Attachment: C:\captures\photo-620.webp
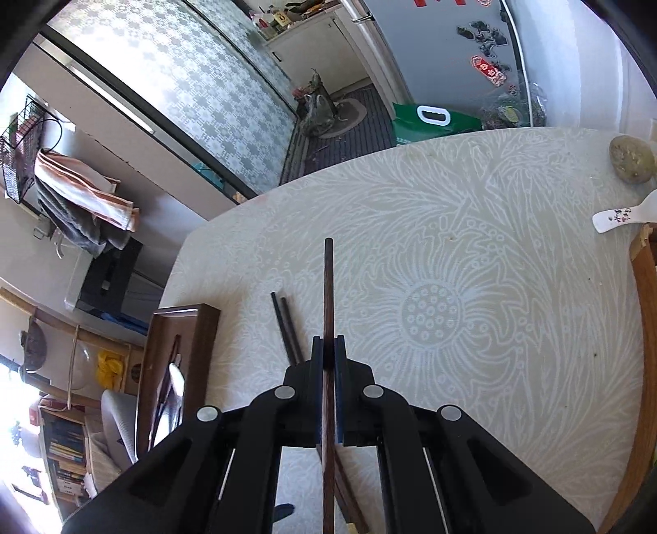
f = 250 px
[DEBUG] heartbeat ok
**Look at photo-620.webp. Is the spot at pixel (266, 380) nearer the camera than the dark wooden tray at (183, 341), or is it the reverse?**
The spot at pixel (266, 380).

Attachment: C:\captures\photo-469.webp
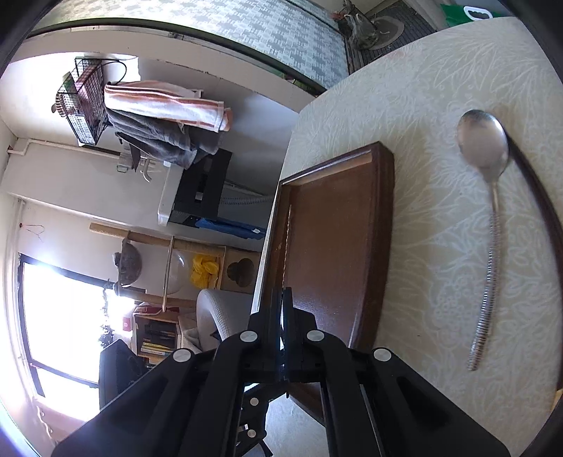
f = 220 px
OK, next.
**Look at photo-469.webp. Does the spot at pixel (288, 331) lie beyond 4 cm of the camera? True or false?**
True.

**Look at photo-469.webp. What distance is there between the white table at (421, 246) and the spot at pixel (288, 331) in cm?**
Around 13.6 cm.

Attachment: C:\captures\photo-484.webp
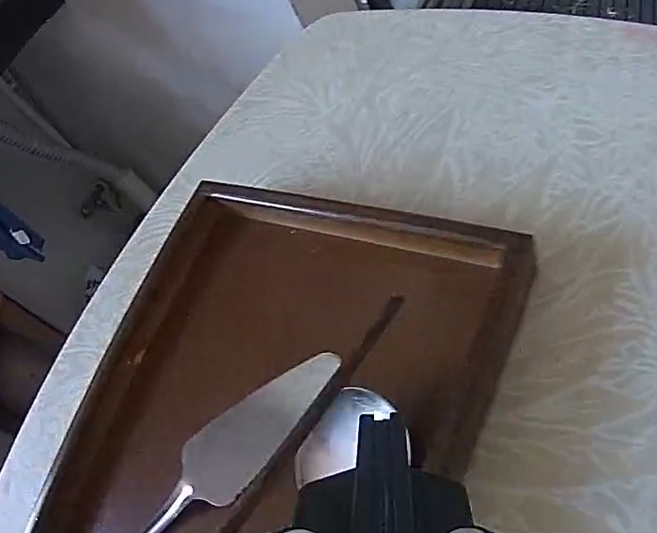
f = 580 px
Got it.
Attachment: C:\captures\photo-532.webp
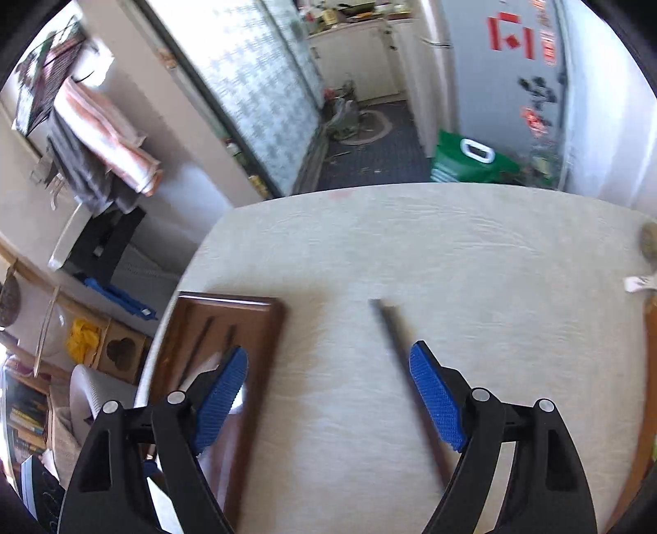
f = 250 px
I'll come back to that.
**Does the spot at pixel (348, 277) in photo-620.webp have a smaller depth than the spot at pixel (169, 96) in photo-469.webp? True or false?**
True.

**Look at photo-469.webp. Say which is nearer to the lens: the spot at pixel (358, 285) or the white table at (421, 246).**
The white table at (421, 246).

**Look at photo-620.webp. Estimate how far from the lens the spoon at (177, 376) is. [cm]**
Around 25.4 cm.

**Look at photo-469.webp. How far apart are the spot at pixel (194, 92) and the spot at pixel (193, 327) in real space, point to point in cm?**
Around 125.2 cm.

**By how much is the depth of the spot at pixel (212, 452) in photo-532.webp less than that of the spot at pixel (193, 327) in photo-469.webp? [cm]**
98.4 cm.

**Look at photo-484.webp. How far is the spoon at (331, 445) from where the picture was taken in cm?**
Around 20.6 cm.

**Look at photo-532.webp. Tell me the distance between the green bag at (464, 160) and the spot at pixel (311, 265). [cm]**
Around 63.5 cm.

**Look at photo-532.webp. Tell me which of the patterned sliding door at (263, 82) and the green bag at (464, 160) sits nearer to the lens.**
The green bag.

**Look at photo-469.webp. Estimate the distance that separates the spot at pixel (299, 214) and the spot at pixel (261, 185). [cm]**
Around 100.3 cm.

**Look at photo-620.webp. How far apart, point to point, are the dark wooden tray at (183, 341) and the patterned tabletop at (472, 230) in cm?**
Around 37.2 cm.

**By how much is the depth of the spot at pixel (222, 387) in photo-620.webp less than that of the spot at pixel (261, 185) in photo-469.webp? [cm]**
100.6 cm.

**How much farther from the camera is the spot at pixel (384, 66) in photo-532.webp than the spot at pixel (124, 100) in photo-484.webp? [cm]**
33.6 cm.

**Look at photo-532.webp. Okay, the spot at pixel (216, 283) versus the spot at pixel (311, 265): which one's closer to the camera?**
The spot at pixel (311, 265).

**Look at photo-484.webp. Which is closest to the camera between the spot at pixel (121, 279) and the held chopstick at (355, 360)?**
The held chopstick at (355, 360).

